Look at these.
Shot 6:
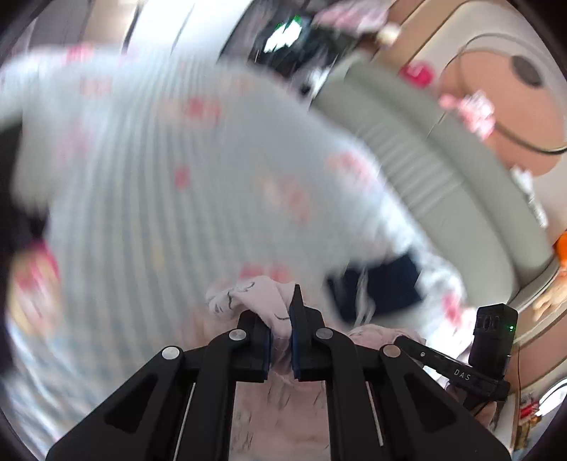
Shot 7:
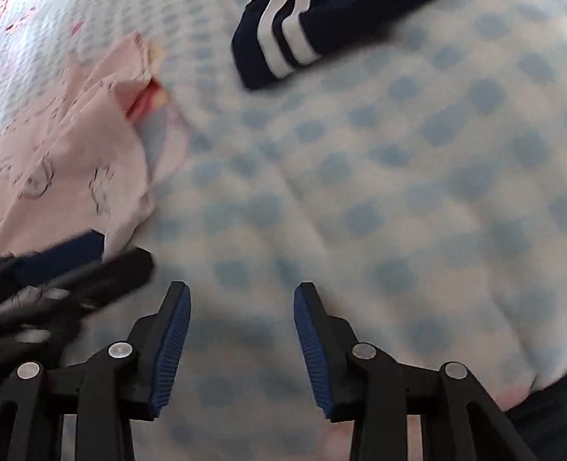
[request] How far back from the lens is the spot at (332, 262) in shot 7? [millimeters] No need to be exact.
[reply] 136 millimetres.
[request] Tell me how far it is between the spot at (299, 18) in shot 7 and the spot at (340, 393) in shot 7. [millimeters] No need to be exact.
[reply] 200 millimetres.
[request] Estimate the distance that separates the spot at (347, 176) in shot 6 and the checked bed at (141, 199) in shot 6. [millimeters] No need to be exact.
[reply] 568 millimetres.
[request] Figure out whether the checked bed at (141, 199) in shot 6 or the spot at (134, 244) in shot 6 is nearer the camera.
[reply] The spot at (134, 244) in shot 6.
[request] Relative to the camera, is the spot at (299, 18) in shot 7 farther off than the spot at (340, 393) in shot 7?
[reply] Yes.
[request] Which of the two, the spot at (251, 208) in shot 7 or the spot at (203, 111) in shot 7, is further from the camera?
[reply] The spot at (203, 111) in shot 7.
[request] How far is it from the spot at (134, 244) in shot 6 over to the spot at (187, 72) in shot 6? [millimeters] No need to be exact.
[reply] 719 millimetres.
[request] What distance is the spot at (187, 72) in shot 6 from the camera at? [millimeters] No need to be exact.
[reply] 590 millimetres.
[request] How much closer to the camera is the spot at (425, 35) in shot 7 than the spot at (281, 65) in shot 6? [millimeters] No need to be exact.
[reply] 1392 millimetres.
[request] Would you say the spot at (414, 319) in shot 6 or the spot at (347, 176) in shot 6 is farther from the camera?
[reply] The spot at (347, 176) in shot 6.
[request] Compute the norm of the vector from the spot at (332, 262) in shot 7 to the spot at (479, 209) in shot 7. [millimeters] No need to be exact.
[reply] 69 millimetres.
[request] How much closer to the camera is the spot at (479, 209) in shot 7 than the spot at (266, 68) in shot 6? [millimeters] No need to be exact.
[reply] 1414 millimetres.
